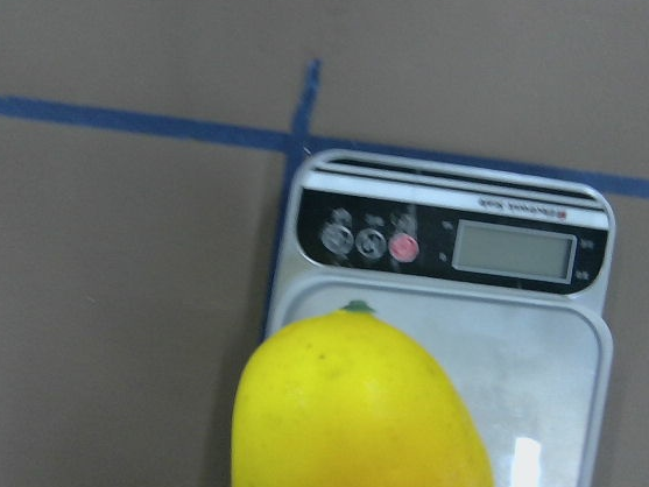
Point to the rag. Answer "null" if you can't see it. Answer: null
What depth does the camera see the spot at pixel (554,176) at? I need it in meters. Number only. Answer: 0.259
Checking: how far is the spot at pixel (262,139) from my camera right now? I need it in meters. Number only. Answer: 0.247
